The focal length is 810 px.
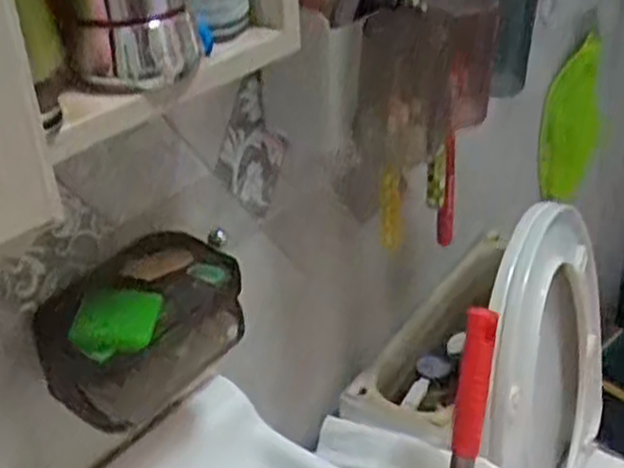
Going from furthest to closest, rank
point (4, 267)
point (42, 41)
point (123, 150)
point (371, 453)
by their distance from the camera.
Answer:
point (371, 453)
point (123, 150)
point (4, 267)
point (42, 41)

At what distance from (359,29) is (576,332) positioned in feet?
2.033

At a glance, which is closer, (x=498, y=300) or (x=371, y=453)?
(x=371, y=453)

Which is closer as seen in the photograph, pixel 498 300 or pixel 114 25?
pixel 114 25

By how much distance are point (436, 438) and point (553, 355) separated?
0.293m

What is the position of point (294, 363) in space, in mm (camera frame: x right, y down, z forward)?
(-18, 134, 835)

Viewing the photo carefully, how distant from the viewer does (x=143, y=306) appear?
0.543 m

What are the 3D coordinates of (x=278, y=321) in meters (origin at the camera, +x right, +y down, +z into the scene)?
(-0.034, 0.087, 0.805)

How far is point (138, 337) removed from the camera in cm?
52.8

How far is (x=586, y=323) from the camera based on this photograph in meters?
1.080

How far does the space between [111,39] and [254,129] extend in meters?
0.272

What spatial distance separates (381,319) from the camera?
0.901 m

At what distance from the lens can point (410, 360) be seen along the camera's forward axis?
93.8cm

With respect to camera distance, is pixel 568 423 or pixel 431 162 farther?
pixel 568 423

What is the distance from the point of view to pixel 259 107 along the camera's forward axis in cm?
65.2

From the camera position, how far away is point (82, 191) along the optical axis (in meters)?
0.539

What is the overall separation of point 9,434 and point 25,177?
0.301m

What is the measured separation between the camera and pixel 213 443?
687 millimetres

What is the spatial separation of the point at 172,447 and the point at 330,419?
236mm

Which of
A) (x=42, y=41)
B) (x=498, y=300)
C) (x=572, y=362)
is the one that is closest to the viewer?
(x=42, y=41)

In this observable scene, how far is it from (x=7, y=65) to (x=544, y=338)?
0.865 m

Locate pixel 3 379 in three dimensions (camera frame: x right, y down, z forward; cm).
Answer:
(-20.3, 9.6, 53.8)

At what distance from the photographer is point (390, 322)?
0.918 m
